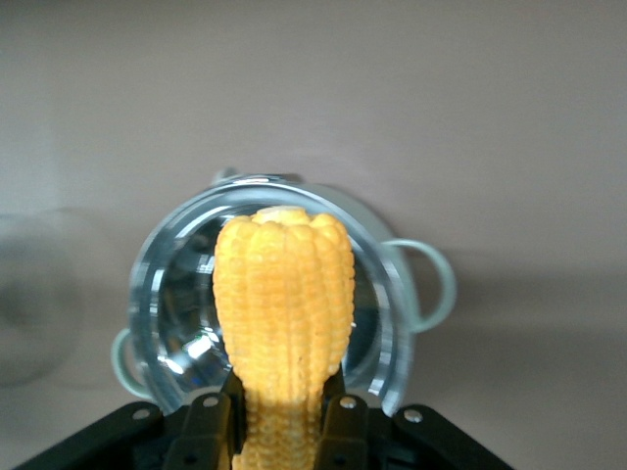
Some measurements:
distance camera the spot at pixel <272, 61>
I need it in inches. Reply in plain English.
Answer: The estimated depth of the spot at pixel <272, 61> from the camera is 16.5 in.
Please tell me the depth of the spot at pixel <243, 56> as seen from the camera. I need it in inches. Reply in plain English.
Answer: From the look of it, the spot at pixel <243, 56> is 16.8 in from the camera.
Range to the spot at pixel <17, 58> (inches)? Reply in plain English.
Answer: The z-distance from the camera to the spot at pixel <17, 58> is 19.7 in.
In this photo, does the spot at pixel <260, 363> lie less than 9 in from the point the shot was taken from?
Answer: Yes.
